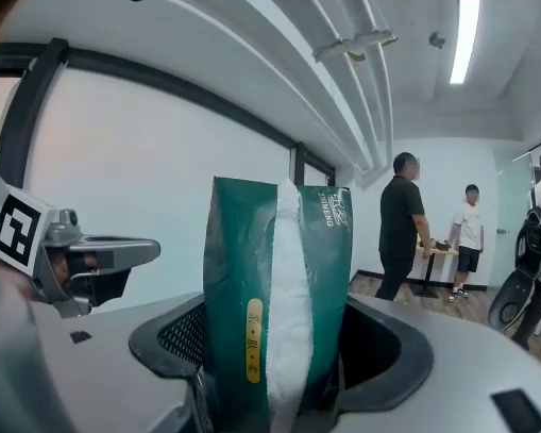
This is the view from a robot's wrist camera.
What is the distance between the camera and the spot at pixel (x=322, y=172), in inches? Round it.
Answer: I'd say 73 inches.
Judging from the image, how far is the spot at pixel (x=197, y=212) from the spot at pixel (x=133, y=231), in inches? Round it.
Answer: Close to 12 inches.
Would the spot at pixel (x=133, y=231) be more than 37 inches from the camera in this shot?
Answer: no
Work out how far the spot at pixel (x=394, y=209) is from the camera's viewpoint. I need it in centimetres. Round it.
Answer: Maybe 114 centimetres.
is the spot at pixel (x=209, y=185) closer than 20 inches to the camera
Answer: no
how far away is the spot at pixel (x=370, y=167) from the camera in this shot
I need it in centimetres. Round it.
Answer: Close to 242 centimetres.
